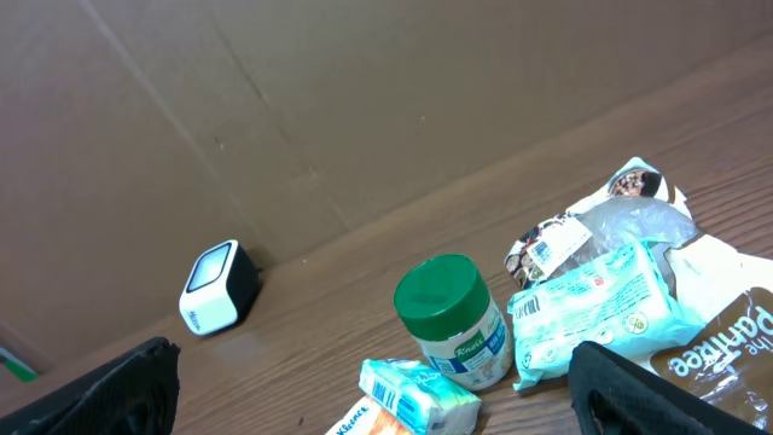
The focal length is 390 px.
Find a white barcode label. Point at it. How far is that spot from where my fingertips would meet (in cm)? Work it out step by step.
Where the fingertips would meet: at (382, 359), depth ≈ 9.5 cm
White barcode label: at (564, 236), depth ≈ 32.6 cm
Ahead = object depth − fingertip depth = 32.6 − 9.5 = 23.1 cm
Right of the fingertips ≈ 15.2 cm
Down from the fingertips ≈ -1.8 cm
Straight-line distance = √(ahead² + right² + down²) = √(23.1² + 15.2² + (-1.8)²) = 27.7 cm
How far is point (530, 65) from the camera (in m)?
0.544
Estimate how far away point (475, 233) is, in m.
0.471
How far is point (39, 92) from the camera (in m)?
0.585
